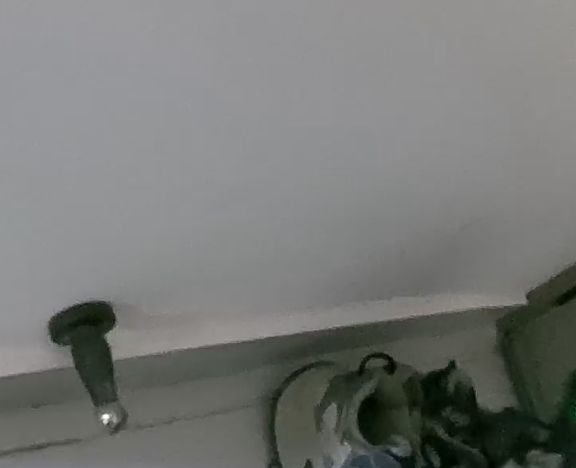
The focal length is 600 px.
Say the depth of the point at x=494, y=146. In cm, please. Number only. 35.3
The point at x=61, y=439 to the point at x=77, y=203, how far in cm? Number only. 24.0
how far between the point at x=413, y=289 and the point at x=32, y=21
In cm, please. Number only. 46.0
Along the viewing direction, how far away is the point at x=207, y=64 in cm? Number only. 20.6
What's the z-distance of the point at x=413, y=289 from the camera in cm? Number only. 55.7
